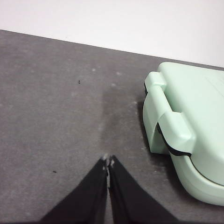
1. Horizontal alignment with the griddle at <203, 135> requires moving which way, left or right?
I'm going with right.
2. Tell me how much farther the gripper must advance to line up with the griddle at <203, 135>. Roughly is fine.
9 cm.
